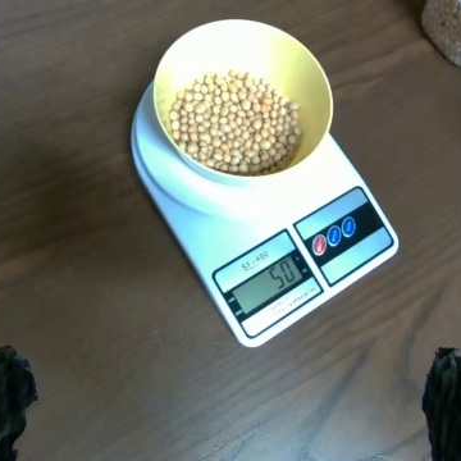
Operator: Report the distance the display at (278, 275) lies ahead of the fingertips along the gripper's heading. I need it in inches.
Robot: 7.5 in
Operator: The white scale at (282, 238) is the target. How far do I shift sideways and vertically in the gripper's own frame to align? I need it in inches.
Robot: right 1.5 in, down 2.8 in
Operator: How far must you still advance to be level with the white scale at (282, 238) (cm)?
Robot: 20.7 cm
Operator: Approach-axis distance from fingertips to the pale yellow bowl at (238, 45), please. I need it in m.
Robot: 0.261 m
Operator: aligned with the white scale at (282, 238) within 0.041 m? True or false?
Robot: false
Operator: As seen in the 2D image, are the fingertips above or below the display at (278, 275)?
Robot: below
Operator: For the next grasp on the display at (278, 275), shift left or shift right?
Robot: right
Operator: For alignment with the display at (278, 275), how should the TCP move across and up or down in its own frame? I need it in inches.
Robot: right 1.3 in, down 3.7 in
